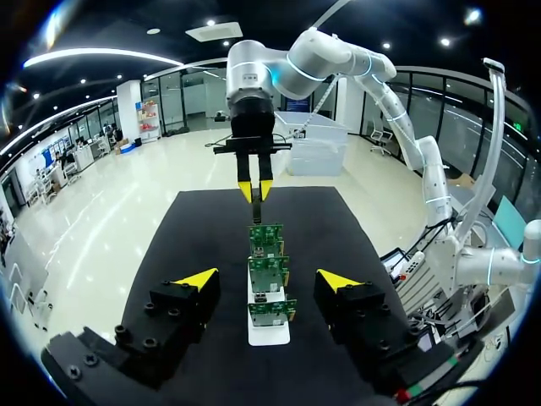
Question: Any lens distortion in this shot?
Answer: Yes, it's a strong fisheye view with curved lines and dark corners.

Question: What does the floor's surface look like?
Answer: It's pale, glossy and shows reflections of the lights.

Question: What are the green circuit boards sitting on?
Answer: a white holder on the black table

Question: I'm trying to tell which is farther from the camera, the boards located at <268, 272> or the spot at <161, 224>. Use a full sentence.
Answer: Measured from the camera, the farther of the boards located at <268, 272> and the spot at <161, 224> is the spot at <161, 224>.

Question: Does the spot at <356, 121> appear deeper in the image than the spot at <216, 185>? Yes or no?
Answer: Yes

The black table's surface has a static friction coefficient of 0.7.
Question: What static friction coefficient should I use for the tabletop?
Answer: Use 0.7 for the black table's surface.

